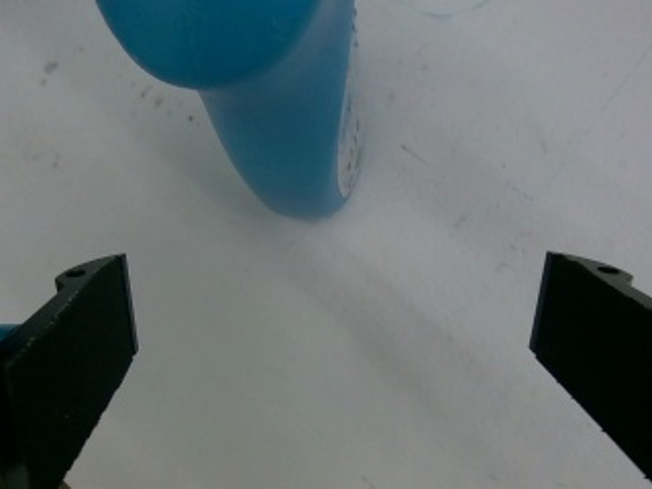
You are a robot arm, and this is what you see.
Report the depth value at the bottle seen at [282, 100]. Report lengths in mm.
109 mm
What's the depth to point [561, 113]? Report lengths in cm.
21.9 cm
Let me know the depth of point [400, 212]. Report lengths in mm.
218 mm
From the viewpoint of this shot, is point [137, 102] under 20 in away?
Yes
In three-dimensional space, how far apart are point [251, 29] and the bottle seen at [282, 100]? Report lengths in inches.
1.4 in
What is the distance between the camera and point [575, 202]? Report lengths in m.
0.213 m
